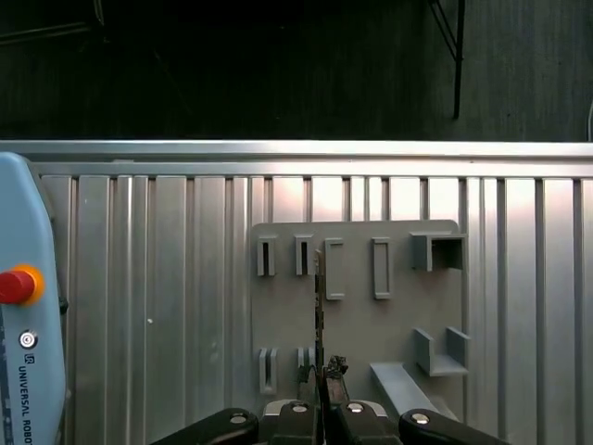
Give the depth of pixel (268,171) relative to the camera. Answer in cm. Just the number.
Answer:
37.2
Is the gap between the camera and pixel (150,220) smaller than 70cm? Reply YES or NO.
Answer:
YES
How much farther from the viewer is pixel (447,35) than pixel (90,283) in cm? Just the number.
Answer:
76.9
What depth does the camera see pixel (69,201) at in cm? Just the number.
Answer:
37.0
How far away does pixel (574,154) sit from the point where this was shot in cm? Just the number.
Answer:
37.4
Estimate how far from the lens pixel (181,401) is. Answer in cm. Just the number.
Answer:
36.8
